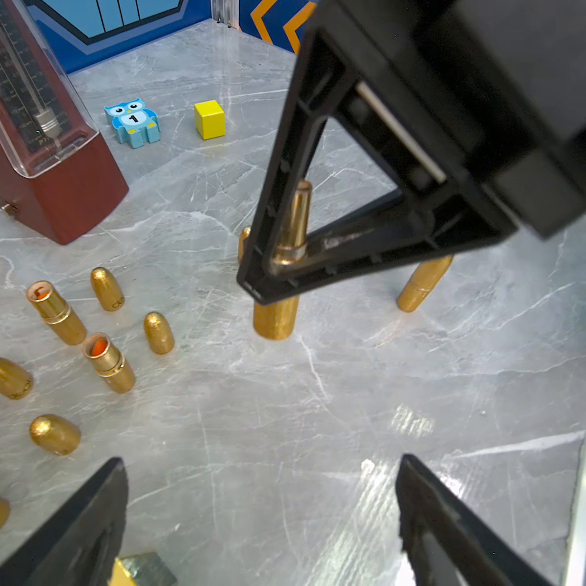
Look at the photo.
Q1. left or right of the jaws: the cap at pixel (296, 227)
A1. Right.

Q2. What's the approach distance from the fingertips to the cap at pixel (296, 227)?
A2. Around 1.8 in.

